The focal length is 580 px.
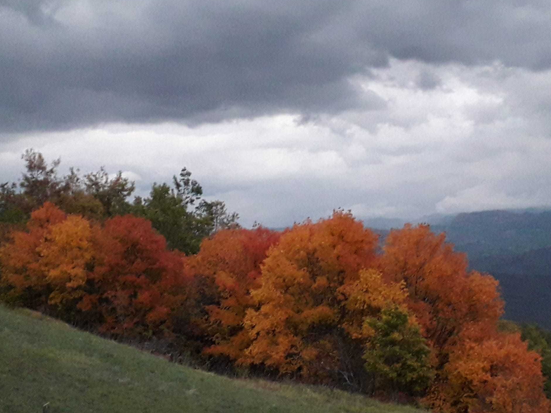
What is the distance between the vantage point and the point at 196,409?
70.3 feet

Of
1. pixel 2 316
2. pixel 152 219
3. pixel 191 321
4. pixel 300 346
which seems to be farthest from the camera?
pixel 152 219

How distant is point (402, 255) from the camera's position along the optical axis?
42.9 metres

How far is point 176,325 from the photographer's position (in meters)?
51.2

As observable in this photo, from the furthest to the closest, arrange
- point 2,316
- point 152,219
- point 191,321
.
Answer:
point 152,219
point 191,321
point 2,316

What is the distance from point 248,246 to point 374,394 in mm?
18264

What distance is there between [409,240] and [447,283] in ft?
13.4

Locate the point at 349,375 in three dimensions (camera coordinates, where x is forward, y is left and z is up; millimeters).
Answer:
(41360, -5302, -12104)

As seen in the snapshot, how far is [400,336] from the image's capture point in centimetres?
3616

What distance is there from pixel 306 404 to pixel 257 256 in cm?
2506

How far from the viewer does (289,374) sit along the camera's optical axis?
41.5 m

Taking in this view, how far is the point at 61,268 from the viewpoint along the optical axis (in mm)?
46738

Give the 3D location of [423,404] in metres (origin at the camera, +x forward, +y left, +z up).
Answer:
(37.79, -9.65, -12.92)

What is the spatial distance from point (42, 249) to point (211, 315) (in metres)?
15.2

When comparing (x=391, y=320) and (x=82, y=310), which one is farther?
(x=82, y=310)

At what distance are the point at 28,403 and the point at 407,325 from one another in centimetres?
2520

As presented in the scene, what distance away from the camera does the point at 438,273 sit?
41.8 metres

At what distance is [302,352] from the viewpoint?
4008 centimetres

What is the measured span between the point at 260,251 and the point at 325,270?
37.2ft

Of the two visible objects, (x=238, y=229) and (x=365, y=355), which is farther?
(x=238, y=229)

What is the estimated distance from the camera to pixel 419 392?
39.9 meters

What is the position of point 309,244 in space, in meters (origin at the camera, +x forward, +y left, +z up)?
(41.92, -2.43, -2.75)

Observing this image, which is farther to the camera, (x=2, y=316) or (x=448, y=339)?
(x=448, y=339)
